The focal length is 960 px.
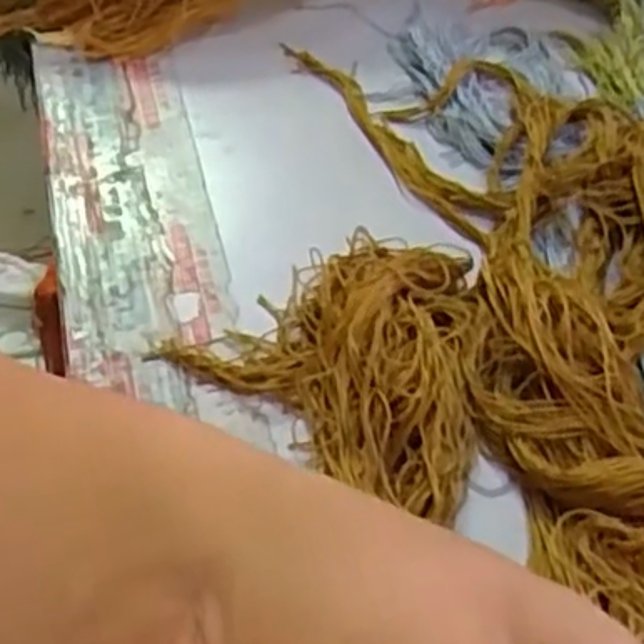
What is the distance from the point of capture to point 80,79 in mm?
570

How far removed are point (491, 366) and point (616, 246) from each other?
0.345 ft

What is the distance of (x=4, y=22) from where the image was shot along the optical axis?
1.902 ft

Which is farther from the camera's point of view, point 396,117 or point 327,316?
point 396,117

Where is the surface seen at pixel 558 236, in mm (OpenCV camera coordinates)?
(120, -44, 489)

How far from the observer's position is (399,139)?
54.3 cm

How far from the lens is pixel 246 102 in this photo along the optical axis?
58.4 cm

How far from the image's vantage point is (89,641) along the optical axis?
20.8cm

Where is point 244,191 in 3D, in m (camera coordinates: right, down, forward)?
(-0.051, -0.086, 0.625)

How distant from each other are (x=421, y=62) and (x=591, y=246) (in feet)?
0.547

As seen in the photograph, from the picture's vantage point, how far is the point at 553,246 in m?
0.486

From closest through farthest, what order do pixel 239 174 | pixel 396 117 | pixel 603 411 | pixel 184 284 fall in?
pixel 603 411 < pixel 184 284 < pixel 396 117 < pixel 239 174

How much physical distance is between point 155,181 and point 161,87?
0.079 meters

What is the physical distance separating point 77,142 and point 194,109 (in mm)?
82

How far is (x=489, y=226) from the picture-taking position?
502 mm

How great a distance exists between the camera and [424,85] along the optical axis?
56.4cm

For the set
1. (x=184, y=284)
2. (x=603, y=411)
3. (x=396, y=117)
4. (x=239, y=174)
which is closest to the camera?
(x=603, y=411)

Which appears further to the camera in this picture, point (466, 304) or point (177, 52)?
point (177, 52)

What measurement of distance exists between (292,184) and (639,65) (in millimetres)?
223

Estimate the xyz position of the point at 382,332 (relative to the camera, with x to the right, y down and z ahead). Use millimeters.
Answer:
(26, 4, 420)

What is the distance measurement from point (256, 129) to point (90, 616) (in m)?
0.431

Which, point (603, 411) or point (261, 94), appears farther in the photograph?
point (261, 94)

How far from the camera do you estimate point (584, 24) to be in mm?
603
